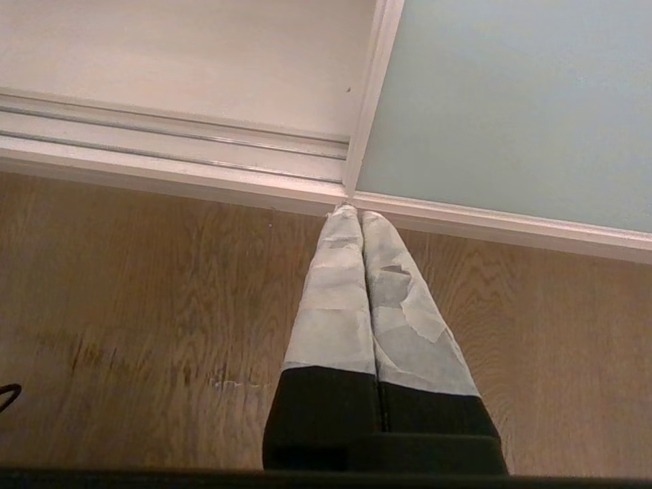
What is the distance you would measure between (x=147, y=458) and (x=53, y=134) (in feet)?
1.63

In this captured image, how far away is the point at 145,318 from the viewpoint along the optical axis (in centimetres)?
64.7

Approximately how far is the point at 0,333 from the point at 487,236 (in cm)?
75.1

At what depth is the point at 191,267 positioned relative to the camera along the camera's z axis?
26.49 inches

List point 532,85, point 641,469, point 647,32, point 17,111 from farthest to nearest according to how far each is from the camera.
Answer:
point 17,111
point 641,469
point 532,85
point 647,32

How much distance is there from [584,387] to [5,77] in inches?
39.41

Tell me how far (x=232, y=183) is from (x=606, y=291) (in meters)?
0.61

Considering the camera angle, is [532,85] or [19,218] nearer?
[532,85]

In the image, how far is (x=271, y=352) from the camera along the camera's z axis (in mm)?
642

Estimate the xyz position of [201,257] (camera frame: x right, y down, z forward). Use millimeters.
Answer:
(-194, 21, 678)

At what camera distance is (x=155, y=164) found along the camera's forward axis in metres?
0.65

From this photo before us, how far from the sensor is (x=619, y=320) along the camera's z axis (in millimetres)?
683

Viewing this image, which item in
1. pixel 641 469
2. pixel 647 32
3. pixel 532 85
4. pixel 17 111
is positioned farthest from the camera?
pixel 17 111

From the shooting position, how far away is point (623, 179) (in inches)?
20.38

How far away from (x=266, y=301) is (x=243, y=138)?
0.25m

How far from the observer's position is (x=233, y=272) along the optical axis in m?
0.67

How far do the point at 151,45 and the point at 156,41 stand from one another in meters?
0.01

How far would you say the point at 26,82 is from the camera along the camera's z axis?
66.9 centimetres

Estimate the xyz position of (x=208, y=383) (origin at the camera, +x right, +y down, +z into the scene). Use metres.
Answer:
(-0.169, 0.200, 0.625)

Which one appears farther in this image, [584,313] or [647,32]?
[584,313]

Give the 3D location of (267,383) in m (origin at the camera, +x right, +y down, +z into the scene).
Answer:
(-0.085, 0.200, 0.627)

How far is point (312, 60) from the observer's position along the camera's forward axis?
701mm
